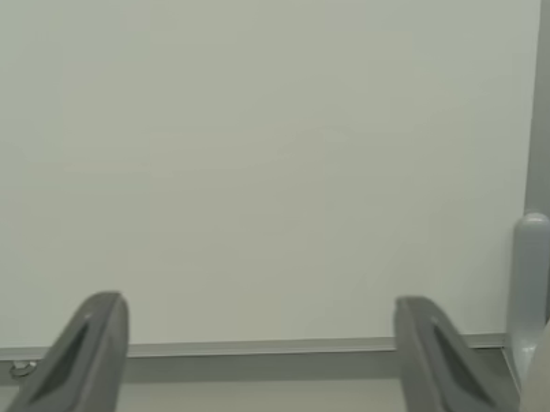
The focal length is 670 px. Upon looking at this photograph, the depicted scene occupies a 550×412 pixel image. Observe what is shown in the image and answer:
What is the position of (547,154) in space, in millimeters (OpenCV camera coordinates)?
(273, -50, 689)

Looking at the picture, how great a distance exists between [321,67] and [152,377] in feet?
1.526

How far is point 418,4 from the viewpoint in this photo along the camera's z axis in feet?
2.094

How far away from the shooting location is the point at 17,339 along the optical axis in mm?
833

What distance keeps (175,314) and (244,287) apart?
96mm

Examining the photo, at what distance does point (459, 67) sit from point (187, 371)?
500mm

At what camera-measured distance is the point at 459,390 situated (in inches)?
3.59

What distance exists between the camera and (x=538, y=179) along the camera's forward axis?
699mm

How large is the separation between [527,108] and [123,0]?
40.3 centimetres

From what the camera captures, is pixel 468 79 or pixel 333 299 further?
pixel 333 299

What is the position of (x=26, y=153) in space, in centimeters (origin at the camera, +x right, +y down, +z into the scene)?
(-27.0, -5.7, 72.2)

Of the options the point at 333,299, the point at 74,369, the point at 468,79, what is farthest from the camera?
the point at 333,299

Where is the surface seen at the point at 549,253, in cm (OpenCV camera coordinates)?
(28.7, 5.0, 71.4)

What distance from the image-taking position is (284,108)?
0.686 m

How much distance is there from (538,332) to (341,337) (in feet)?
0.710

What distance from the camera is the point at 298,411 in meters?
0.792

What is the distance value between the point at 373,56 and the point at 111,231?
13.49 inches

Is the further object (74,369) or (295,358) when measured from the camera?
(295,358)

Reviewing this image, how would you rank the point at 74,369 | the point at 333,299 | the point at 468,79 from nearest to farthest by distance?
the point at 74,369
the point at 468,79
the point at 333,299

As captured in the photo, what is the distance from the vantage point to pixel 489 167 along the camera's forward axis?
2.286 feet

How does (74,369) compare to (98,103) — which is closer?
(74,369)

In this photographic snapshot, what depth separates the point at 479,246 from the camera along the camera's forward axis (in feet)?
2.410

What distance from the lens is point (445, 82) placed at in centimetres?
66.5
